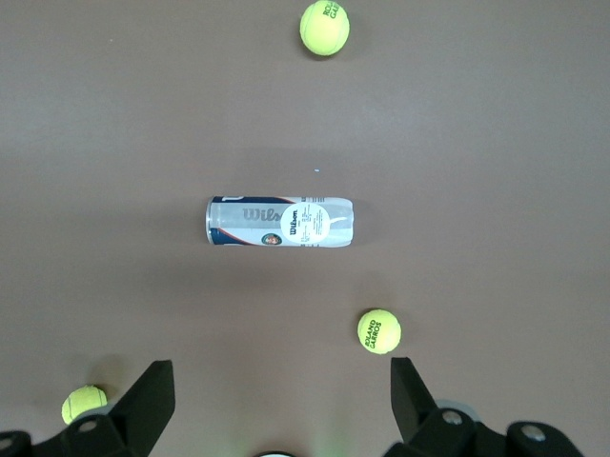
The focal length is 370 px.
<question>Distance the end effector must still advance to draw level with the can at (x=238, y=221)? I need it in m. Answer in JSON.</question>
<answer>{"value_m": 0.370}</answer>
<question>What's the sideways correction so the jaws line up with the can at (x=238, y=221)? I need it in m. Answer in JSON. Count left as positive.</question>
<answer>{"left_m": 0.083}</answer>
